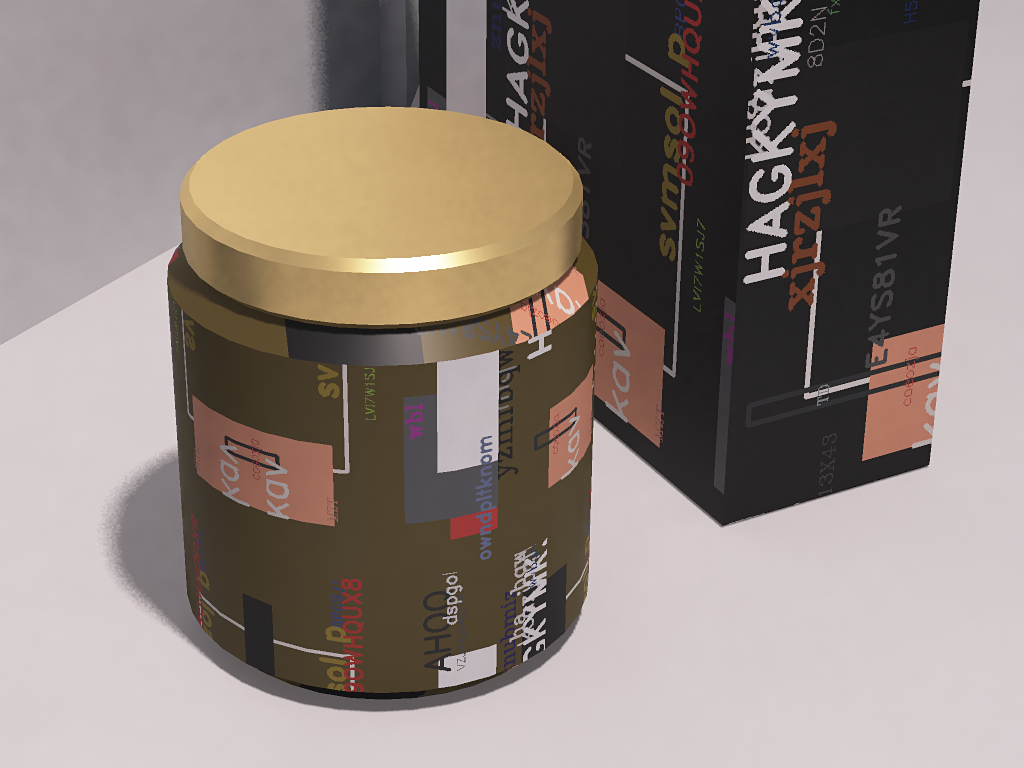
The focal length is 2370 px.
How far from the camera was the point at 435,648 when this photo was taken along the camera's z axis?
1.597 feet

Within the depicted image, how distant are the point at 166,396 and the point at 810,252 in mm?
179

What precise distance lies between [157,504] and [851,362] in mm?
169

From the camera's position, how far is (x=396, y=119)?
1.679 ft

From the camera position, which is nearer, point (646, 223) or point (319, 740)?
point (319, 740)

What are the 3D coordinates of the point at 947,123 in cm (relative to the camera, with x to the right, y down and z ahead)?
(9.9, -5.9, 54.1)

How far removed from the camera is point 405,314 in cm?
45.3

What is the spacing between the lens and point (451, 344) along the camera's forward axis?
0.46 m

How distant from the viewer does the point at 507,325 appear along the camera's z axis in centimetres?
46.3

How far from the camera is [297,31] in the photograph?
0.72 meters

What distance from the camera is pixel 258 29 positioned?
0.70m

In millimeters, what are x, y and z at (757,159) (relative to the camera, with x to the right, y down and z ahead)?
(54, -49, 517)

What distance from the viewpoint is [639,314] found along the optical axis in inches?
22.54

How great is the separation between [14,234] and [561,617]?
0.692 ft

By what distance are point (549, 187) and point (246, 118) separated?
249 millimetres

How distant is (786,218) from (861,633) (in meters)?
0.09

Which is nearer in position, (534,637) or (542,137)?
(534,637)

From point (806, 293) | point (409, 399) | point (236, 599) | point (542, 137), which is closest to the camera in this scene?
point (409, 399)

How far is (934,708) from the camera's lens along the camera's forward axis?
19.59 inches

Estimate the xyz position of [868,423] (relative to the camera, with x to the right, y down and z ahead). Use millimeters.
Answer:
(86, 9, 569)

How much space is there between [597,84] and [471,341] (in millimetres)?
127

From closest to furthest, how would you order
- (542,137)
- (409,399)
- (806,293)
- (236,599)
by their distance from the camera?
(409,399) → (236,599) → (806,293) → (542,137)

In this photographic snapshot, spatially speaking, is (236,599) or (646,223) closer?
(236,599)
